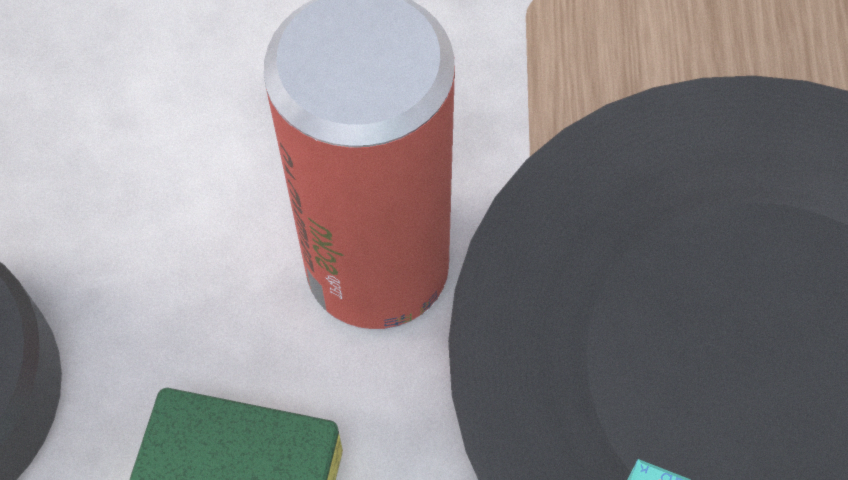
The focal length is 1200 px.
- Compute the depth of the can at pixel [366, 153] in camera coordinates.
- Roughly 32.4 centimetres.
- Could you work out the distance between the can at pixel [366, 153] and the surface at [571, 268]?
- Roughly 13.7 centimetres.
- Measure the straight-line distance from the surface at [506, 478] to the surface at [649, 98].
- Roughly 16.0 centimetres.
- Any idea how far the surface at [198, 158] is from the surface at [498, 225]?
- Roughly 12.3 centimetres.
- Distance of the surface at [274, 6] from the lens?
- Roughly 50.5 centimetres.
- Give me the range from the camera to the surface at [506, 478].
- Roughly 39.5 centimetres.
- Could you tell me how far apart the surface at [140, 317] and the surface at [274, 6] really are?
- Roughly 14.8 centimetres.
